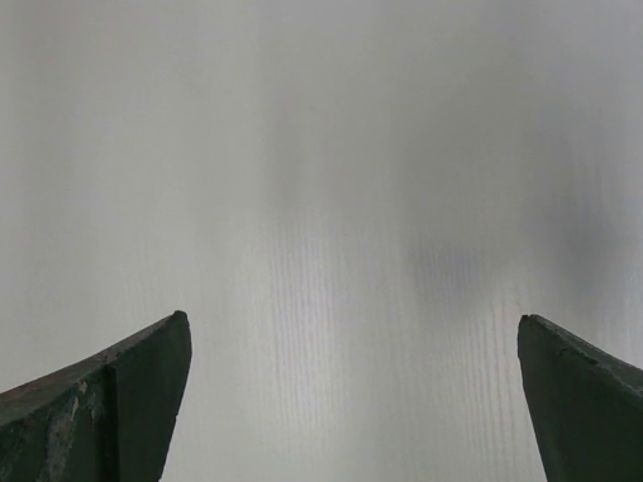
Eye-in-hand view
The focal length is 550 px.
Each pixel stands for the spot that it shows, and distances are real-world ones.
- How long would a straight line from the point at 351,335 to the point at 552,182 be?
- It's about 4.5 inches.
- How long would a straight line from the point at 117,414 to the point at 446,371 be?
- It's about 6.5 inches.
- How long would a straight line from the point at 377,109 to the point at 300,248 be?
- It's about 3.0 inches.
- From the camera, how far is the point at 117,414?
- Its depth is about 4.2 inches.
